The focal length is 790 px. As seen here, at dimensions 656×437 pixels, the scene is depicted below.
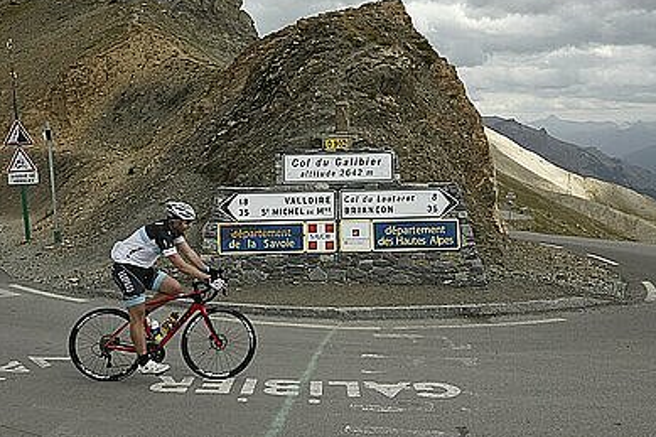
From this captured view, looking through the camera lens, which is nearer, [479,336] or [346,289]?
[479,336]

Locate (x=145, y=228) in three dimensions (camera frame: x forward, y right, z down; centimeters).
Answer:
(749, -174, 10)

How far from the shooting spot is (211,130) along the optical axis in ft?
68.7

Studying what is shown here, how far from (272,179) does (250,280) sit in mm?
3772

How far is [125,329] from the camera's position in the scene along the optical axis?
772 cm

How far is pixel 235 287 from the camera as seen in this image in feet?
43.5

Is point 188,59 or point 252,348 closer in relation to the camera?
point 252,348

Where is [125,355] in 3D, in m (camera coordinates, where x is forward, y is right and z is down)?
(7.76, -2.00, 1.35)

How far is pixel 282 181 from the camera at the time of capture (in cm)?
1384

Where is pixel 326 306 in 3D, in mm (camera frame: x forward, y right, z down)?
(11751, -27, 1303)

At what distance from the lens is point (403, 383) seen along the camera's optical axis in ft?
25.1

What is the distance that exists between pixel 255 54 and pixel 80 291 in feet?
52.6

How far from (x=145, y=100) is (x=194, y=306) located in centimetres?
3620

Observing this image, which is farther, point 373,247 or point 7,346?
point 373,247

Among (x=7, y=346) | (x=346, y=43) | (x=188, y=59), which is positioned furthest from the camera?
(x=188, y=59)

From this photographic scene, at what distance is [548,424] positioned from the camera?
20.9 ft

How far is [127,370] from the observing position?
7670mm

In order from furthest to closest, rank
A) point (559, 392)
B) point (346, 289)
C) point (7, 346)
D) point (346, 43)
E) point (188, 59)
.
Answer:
point (188, 59)
point (346, 43)
point (346, 289)
point (7, 346)
point (559, 392)

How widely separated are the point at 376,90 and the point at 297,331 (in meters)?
8.88

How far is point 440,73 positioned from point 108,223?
10.8 m

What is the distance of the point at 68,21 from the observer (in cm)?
6178

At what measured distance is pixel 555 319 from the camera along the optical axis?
11.4 metres

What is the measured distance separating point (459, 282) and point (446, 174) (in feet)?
14.1
